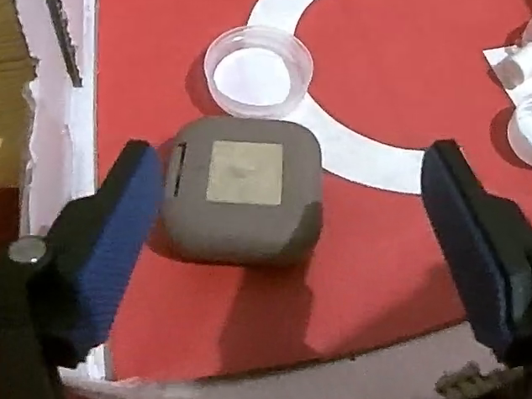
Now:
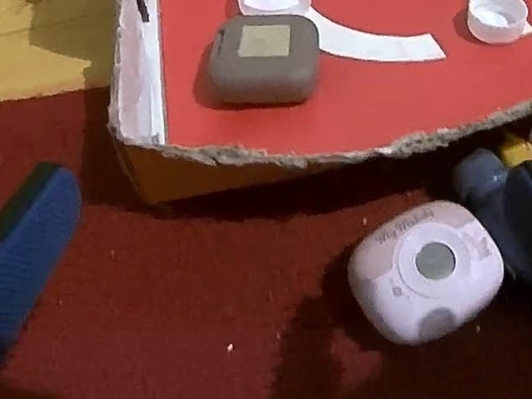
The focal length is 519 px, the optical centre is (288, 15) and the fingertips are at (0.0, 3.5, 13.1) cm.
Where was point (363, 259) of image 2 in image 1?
out of view
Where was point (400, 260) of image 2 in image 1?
out of view
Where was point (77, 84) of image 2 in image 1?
out of view
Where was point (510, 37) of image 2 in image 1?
out of view
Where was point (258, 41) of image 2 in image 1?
[236, 174]
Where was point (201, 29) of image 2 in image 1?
[153, 107]
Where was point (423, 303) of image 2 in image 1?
out of view
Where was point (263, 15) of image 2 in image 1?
[244, 117]
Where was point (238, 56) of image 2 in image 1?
[206, 199]
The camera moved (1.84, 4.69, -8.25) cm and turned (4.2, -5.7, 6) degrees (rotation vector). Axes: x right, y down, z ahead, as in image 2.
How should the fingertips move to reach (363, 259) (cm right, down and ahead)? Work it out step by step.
In image 1: out of view, so can't triangulate
Estimated depth ≈ 15.6 cm
Right of the camera ≈ 2.5 cm
Down from the camera ≈ 8.0 cm
From the fingertips = (right, down, depth) − fingertips = (2.5, 8.0, 15.6) − (0.0, 3.5, 13.1) = (2.5, 4.5, 2.5) cm
Between the fingers? no
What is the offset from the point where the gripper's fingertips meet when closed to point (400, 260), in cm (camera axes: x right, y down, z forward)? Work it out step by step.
In image 1: out of view, so can't triangulate
Estimated depth ≈ 15.1 cm
Right of the camera ≈ 3.6 cm
Down from the camera ≈ 7.9 cm
From the fingertips = (right, down, depth) − fingertips = (3.6, 7.9, 15.1) − (0.0, 3.5, 13.1) = (3.6, 4.4, 2.0) cm
Between the fingers? no
